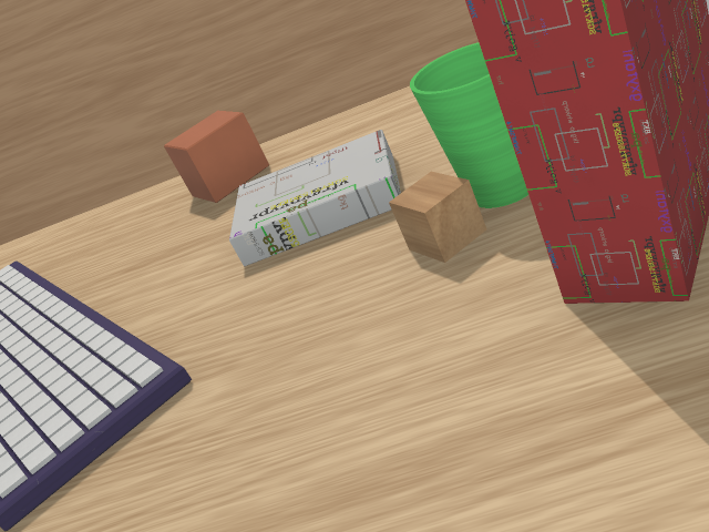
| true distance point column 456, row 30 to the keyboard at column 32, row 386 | 786 mm |
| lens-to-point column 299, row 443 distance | 416 mm |
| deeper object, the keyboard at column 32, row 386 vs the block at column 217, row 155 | the block |
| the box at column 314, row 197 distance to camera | 595 mm |
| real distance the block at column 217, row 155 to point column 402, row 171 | 184 mm |
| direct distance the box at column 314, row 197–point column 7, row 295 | 296 mm |
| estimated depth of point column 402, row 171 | 635 mm |
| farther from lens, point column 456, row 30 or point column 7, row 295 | point column 456, row 30 |
